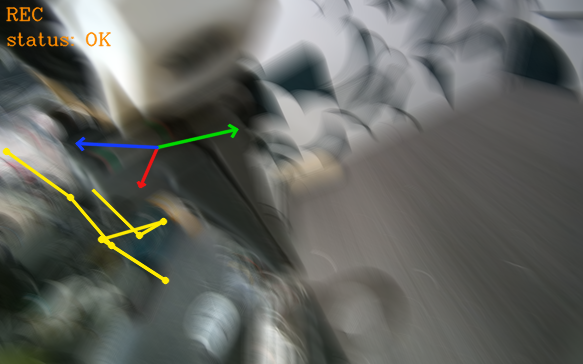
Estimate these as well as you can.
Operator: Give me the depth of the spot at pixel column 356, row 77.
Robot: It's roughly 60.6 centimetres from the lens.
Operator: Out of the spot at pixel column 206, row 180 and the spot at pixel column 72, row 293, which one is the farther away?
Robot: The spot at pixel column 72, row 293 is more distant.
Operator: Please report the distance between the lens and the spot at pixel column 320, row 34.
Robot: About 54.0 centimetres from the camera.
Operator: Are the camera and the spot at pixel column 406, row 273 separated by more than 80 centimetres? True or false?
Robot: false
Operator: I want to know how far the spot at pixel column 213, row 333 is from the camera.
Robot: The spot at pixel column 213, row 333 sits about 39.2 centimetres away.
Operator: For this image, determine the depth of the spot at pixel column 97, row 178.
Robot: Looks like 8.2 centimetres.
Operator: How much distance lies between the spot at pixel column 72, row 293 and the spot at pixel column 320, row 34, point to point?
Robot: About 110.8 centimetres apart.
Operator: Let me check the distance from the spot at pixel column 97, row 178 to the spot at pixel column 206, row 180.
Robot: The distance is about 4.1 centimetres.
